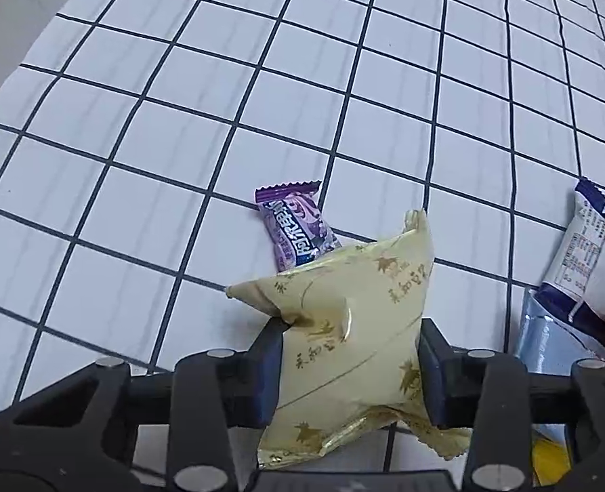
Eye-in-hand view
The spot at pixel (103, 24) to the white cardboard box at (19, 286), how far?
not in this picture
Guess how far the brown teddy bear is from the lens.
not in view
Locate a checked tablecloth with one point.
(356, 28)
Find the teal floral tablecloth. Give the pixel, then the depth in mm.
not in frame
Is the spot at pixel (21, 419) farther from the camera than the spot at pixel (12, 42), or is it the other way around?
the spot at pixel (12, 42)
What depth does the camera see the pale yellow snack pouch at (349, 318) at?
approx. 135 millimeters
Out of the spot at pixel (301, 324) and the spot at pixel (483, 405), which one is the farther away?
the spot at pixel (301, 324)
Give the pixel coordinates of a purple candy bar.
(296, 225)
